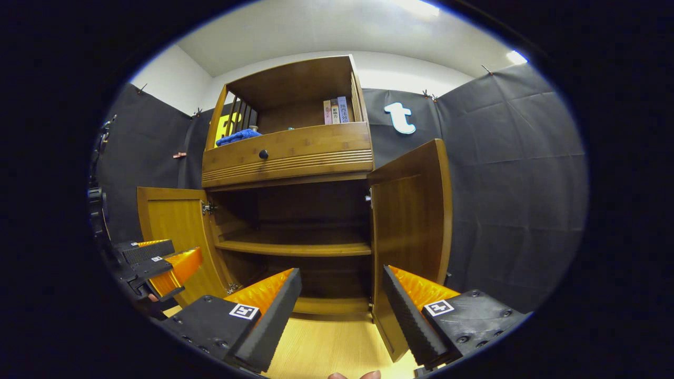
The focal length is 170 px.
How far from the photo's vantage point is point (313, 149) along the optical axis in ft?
1.378

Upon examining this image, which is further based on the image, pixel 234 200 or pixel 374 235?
pixel 234 200

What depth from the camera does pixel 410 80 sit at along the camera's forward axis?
0.992m

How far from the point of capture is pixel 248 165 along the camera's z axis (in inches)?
16.84

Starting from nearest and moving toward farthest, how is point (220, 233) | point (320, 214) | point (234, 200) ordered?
point (220, 233) → point (234, 200) → point (320, 214)

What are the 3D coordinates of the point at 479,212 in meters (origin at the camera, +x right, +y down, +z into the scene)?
(0.820, 0.127, 0.716)

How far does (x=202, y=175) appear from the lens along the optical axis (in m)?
0.435

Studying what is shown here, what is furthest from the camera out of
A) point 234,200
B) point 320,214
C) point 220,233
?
point 320,214

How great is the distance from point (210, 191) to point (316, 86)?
692 mm

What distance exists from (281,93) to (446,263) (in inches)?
36.62

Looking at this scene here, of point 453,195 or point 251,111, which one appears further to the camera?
point 453,195

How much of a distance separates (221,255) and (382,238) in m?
0.578

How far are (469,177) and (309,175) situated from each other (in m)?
0.943

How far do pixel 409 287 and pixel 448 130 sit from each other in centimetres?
122.8

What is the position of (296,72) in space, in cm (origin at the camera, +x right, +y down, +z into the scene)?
(-17.7, -57.6, 52.1)

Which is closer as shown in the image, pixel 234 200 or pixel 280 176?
pixel 280 176

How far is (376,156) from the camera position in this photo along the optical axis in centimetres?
94.4

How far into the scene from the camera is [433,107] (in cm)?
96.9

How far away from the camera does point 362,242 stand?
1.692 feet

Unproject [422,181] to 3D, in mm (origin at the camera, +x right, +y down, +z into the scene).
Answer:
(92, -15, 168)

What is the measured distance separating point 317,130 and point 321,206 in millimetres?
493

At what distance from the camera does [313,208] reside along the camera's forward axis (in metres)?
0.837

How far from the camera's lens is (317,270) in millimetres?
817
